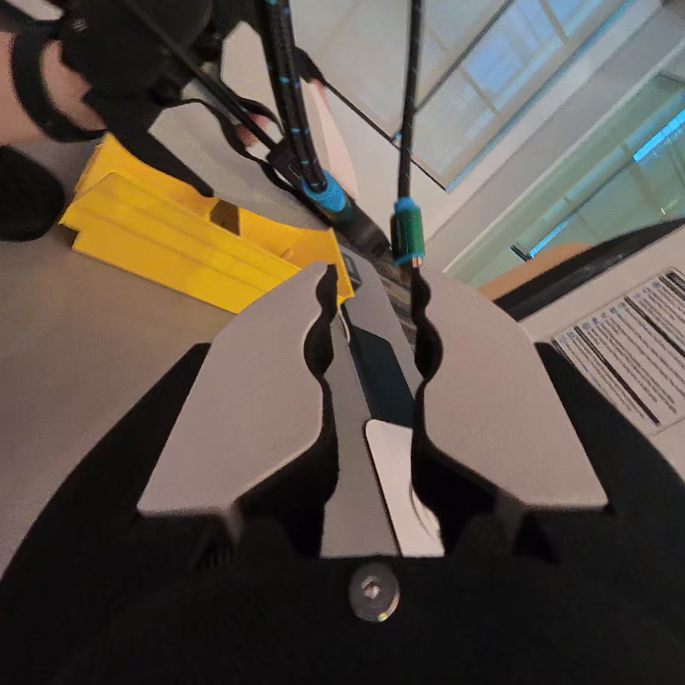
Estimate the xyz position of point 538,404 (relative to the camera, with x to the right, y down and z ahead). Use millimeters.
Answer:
(36, 11, 78)

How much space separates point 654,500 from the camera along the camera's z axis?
63 mm

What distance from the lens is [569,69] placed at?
286.6cm

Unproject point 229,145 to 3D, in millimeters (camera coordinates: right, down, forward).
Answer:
(-51, -92, 194)

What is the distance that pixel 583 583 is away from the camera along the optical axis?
0.052 meters

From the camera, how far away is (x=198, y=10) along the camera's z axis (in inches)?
7.10

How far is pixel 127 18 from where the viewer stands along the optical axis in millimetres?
184

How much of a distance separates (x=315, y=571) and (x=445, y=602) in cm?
1.6

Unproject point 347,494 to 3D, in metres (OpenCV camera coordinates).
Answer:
(0.008, 0.150, 0.460)

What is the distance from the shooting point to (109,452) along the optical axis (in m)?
0.078

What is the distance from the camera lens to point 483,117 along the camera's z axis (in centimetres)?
309.7

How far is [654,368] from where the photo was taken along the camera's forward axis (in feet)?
1.214

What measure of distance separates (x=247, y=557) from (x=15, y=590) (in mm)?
29

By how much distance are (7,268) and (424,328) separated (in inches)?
15.84

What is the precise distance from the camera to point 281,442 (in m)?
0.076

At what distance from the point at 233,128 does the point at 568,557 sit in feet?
0.712
